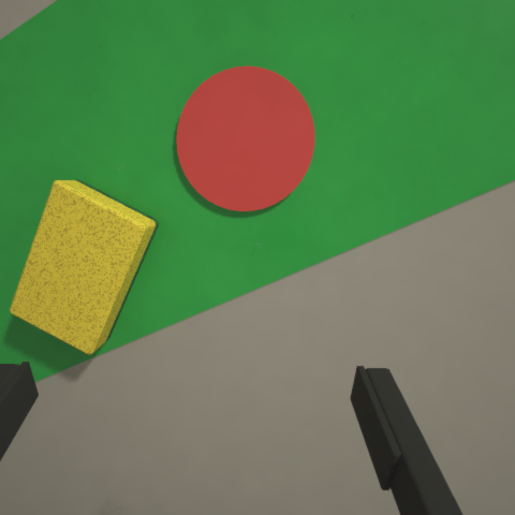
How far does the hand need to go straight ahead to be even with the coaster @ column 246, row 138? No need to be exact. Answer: 172 mm
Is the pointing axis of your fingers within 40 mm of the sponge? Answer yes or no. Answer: no
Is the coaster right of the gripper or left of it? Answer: right
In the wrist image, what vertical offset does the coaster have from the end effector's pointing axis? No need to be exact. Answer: up: 36 mm
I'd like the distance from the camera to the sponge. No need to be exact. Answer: 254 mm
